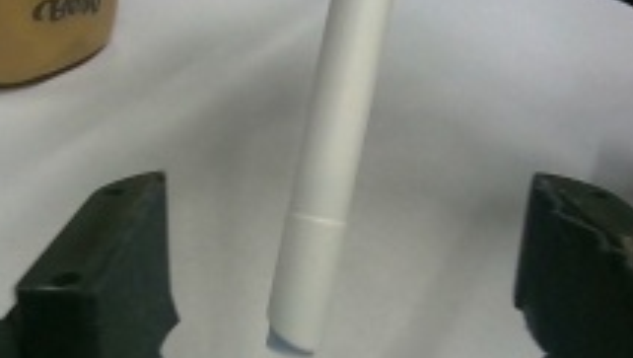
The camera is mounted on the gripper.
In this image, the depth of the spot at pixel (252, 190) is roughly 23.7 cm.
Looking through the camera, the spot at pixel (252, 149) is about 25.6 cm away.
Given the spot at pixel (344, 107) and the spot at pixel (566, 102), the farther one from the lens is the spot at pixel (566, 102).
